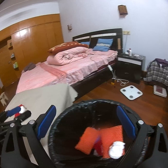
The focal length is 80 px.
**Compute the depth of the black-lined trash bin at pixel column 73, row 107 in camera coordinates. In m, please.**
about 0.313 metres

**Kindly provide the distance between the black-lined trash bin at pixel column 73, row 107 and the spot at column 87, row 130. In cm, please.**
about 12.2 centimetres

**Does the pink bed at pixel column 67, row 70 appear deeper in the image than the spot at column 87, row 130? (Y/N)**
Y

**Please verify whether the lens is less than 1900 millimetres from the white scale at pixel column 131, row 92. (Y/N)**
Y

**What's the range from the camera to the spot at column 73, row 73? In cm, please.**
about 99.5 centimetres

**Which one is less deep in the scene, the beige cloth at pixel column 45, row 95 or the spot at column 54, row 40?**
the beige cloth at pixel column 45, row 95

